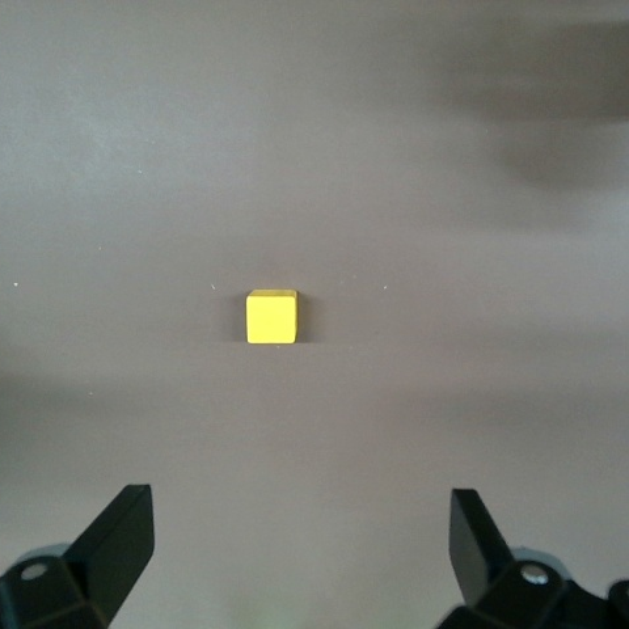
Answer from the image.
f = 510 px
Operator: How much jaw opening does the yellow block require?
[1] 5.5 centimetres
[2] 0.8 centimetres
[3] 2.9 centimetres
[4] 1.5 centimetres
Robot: 1
